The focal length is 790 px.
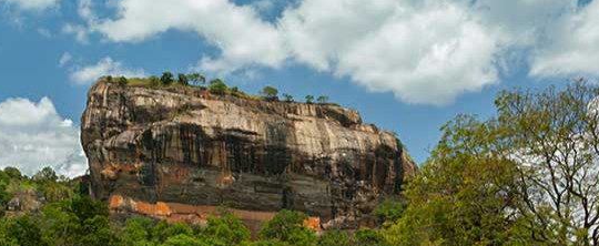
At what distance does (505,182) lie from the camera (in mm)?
26341

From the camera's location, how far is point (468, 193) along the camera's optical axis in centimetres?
2669

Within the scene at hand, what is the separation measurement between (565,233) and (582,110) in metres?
3.97

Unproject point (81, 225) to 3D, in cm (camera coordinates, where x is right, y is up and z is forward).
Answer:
(-1190, -560, 4244)

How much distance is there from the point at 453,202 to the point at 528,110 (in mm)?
3978

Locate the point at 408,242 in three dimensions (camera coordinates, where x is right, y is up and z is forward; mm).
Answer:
(4214, -4645, 31187)

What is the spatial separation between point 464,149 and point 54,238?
24.4 meters

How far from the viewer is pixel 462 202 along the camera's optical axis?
26949mm

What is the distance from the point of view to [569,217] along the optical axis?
25.8m

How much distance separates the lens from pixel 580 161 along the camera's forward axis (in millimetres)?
25996

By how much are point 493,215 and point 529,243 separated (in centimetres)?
144

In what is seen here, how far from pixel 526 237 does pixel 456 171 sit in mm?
3479

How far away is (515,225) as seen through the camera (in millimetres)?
26397

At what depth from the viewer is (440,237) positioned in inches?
1128

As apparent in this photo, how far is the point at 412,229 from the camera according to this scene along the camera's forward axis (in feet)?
100

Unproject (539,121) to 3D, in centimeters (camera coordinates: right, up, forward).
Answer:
(772, 4, 2634)

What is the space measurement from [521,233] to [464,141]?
395 cm

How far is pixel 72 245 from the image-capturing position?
137 ft
